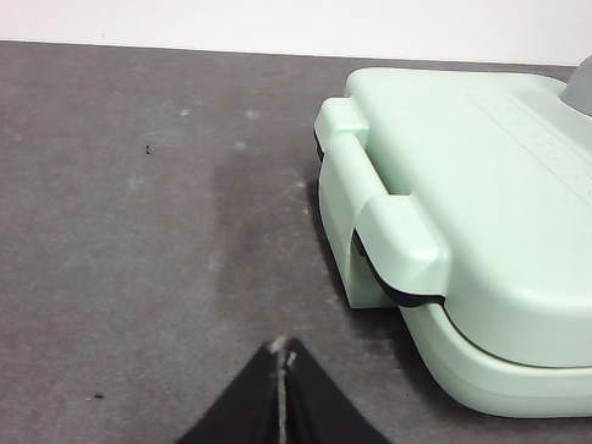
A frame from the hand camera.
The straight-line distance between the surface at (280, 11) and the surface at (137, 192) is 37 centimeters.
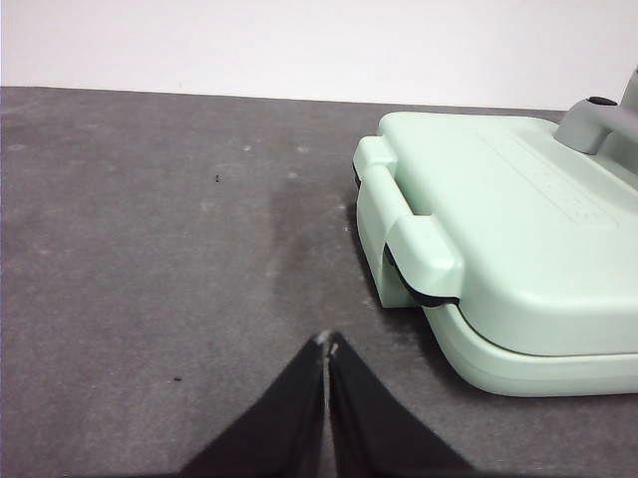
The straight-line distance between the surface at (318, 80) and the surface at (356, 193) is 30 centimeters.
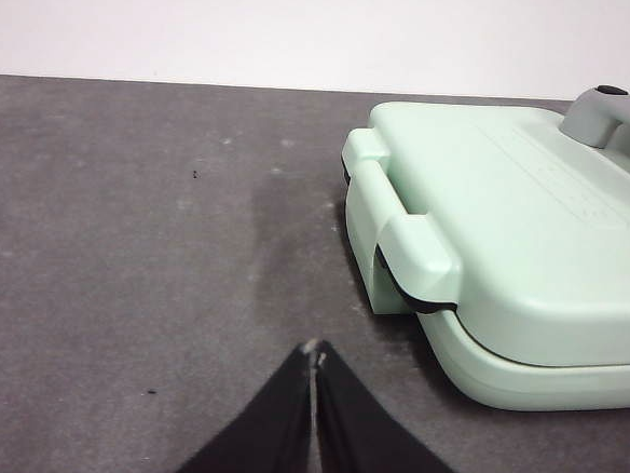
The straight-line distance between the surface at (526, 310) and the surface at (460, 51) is 59 centimeters.
